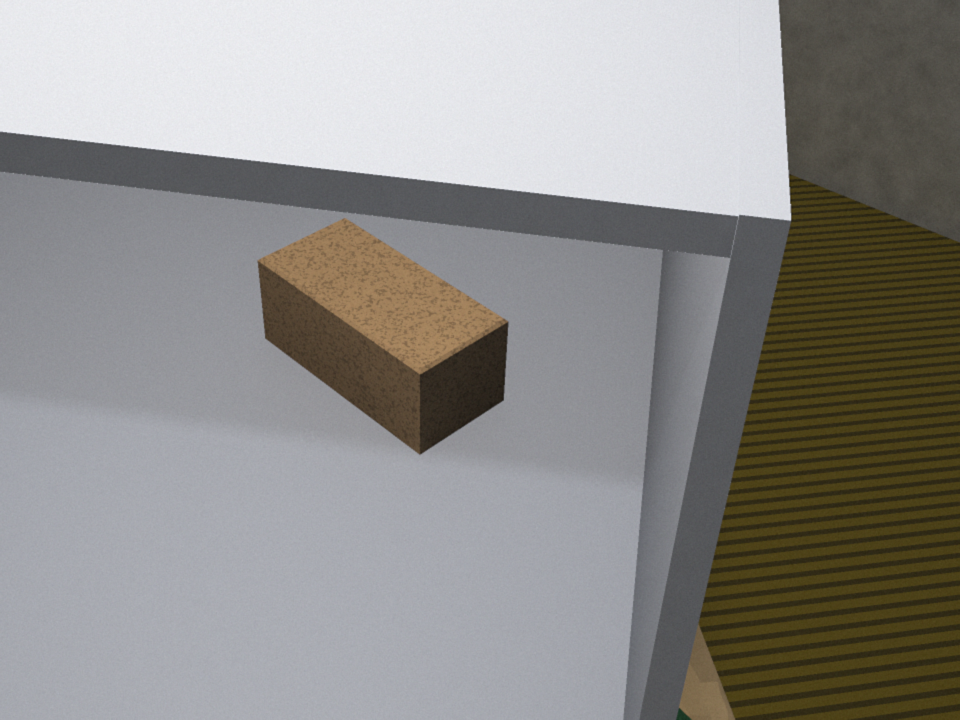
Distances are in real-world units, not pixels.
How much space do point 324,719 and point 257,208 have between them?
0.185 metres

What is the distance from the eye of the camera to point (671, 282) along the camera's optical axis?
282mm

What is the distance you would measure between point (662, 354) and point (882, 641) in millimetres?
1936

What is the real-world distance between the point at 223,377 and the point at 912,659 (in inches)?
76.19

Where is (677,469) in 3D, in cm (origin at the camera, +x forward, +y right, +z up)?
(18.1, 2.9, -1.6)

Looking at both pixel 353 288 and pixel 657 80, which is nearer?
pixel 657 80

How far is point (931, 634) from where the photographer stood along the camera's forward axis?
2.068 m

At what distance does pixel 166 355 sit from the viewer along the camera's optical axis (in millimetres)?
326

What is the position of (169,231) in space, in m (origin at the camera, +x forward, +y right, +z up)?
(0.370, -0.092, 0.038)

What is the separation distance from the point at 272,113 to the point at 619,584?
0.511 feet

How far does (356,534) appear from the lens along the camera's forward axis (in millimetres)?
280

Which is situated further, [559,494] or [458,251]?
[458,251]

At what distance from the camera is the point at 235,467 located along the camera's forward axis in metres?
0.295

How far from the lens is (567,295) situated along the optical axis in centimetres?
35.2

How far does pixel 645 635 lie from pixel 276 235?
20.3 cm

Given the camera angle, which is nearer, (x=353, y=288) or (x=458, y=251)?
(x=353, y=288)

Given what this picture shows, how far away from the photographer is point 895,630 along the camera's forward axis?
81.56 inches

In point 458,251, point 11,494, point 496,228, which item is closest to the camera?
point 496,228

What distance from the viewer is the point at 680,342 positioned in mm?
215

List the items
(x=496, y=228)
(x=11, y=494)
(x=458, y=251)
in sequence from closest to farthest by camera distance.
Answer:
(x=496, y=228)
(x=11, y=494)
(x=458, y=251)

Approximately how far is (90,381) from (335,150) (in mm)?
195

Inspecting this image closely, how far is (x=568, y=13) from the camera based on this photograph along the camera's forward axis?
17.4 centimetres

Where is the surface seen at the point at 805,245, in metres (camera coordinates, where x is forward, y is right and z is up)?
(2.942, 0.771, 0.271)
